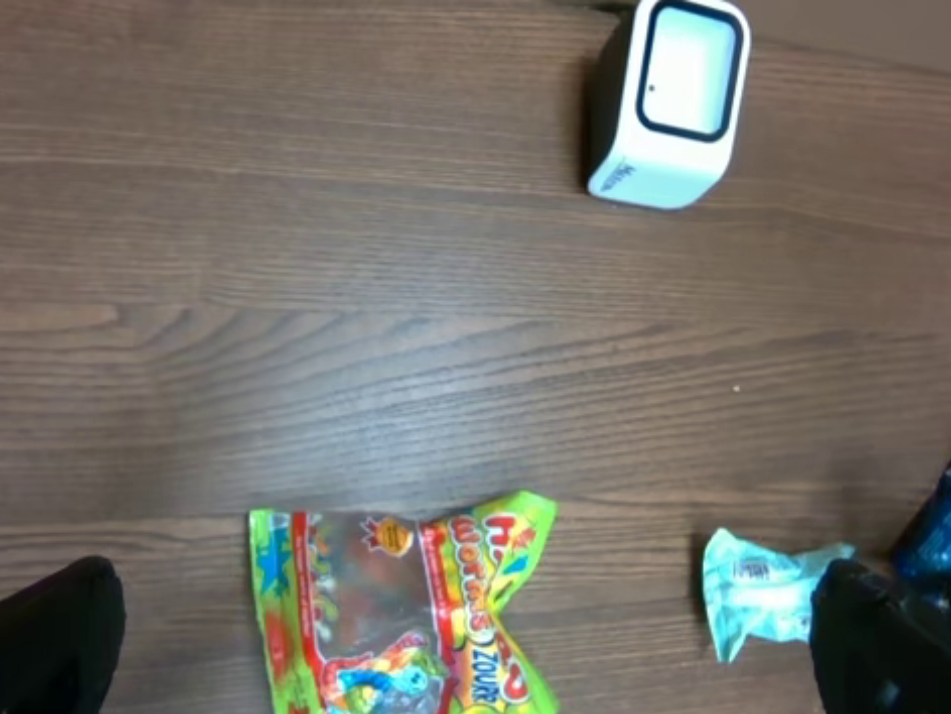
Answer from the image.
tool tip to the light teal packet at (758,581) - 16.2 inches
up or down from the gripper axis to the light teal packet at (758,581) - down
